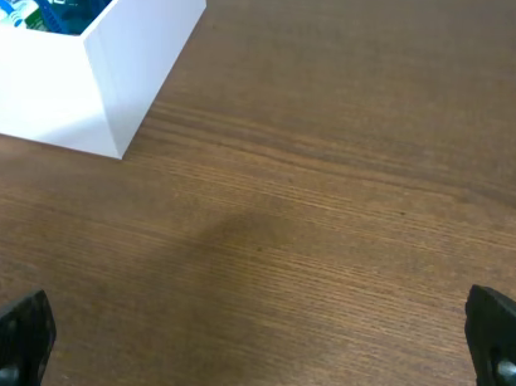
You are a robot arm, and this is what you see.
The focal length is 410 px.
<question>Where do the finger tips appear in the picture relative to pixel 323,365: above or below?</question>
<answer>above</answer>
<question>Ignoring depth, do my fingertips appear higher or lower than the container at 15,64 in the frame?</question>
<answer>lower</answer>
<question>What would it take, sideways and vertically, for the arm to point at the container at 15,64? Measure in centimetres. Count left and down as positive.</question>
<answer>12.4, -2.9</answer>
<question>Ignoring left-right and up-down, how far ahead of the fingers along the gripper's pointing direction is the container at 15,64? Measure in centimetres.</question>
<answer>14.4</answer>
